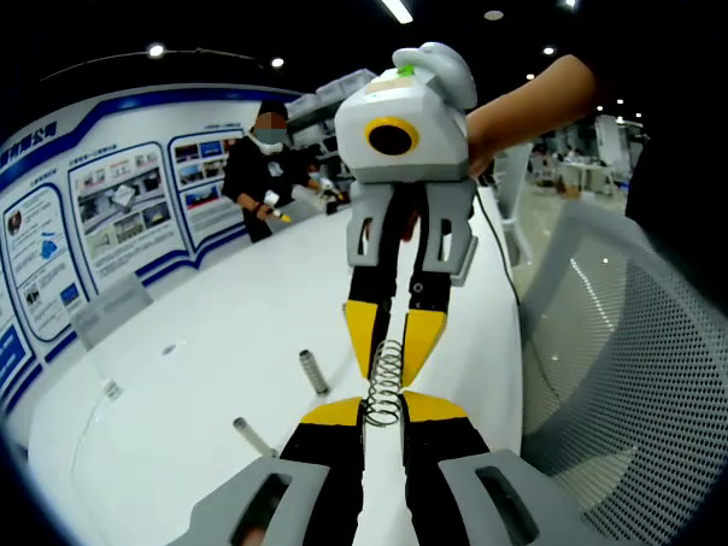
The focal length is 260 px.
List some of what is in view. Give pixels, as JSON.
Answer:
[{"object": "mesh chair", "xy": [632, 345]}, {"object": "spring", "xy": [387, 373]}]

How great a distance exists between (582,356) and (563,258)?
123 mm

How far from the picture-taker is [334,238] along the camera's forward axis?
920 millimetres

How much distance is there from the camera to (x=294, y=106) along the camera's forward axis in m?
2.318

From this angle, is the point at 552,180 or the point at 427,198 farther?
the point at 552,180

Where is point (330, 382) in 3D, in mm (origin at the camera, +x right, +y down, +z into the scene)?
(-38, 123, 268)

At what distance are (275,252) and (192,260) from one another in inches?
61.35

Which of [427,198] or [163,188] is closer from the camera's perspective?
[427,198]

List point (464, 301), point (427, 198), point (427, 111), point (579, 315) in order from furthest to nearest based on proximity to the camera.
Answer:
point (464, 301), point (579, 315), point (427, 198), point (427, 111)

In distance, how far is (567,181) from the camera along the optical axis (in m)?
3.519

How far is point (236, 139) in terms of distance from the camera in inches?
87.98

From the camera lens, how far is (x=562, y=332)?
20.5 centimetres

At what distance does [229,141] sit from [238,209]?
75.4 centimetres

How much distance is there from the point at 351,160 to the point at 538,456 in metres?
0.264

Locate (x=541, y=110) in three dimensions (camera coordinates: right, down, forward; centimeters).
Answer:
(17.0, -16.0, 16.5)

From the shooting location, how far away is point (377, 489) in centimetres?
14.2

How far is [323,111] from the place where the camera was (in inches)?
92.02

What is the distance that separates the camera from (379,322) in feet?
0.482
